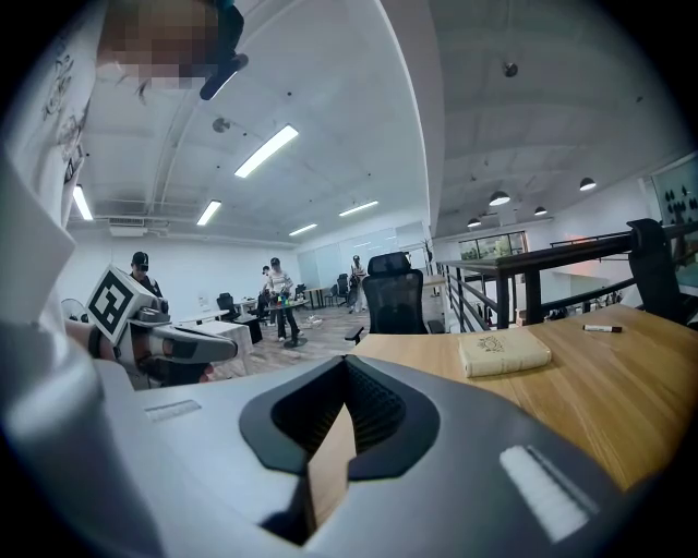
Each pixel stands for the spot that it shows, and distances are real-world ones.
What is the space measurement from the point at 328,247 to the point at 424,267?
135.64 inches

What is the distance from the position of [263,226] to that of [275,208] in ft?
3.13

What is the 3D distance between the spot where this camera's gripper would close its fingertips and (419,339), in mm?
592

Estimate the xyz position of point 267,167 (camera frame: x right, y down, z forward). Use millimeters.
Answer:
(-1790, -2410, 3041)

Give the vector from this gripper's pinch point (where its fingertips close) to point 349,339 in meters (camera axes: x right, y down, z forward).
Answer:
(0.014, 0.377, 0.960)

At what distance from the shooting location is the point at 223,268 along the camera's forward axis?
4371 millimetres

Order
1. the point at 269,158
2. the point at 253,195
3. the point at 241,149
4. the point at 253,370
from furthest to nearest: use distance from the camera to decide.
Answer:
the point at 253,195
the point at 269,158
the point at 241,149
the point at 253,370

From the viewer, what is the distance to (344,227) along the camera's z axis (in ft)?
19.19

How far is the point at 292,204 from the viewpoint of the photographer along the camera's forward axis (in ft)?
16.08

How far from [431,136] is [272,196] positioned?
14.355 feet

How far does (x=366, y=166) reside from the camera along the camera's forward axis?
12.022ft

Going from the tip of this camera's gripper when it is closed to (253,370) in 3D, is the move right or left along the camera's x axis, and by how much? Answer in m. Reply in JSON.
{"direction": "left", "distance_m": 1.284}

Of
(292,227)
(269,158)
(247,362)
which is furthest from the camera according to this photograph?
(292,227)

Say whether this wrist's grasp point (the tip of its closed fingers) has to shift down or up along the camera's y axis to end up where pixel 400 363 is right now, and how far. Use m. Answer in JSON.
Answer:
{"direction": "down", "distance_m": 0.214}

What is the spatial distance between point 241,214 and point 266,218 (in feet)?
3.02

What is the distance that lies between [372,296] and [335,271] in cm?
459.3

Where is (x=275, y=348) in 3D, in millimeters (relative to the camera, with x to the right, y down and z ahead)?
(-1295, 1284, 2635)

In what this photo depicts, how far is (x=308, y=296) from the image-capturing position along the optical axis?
6.08 meters

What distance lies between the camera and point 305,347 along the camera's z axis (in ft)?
8.48

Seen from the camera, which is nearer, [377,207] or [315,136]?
[315,136]

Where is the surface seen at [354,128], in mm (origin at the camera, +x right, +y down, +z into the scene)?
(120, -2752, 2445)

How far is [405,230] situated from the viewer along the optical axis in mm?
5147

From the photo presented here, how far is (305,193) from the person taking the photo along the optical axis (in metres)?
4.47

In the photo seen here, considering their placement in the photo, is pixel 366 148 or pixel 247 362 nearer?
pixel 247 362

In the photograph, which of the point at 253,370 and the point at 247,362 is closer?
the point at 247,362

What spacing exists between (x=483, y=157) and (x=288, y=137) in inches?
173.17

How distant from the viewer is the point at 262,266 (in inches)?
217.45
